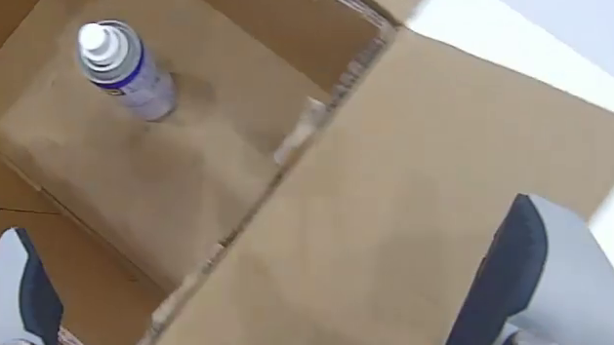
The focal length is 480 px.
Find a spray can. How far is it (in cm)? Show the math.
Position in the image: (115, 61)
Edges: (101, 89), (148, 51)
Apparent size = sqrt((148 - 101)^2 + (89 - 51)^2) = 60 px
True size ≈ 4.0 cm
Depth = focal length * true size / apparent size = 480 * 4.0 / 60 = 32.0 cm
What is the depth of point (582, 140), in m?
0.193
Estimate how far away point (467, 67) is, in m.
0.223
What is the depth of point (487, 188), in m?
0.205
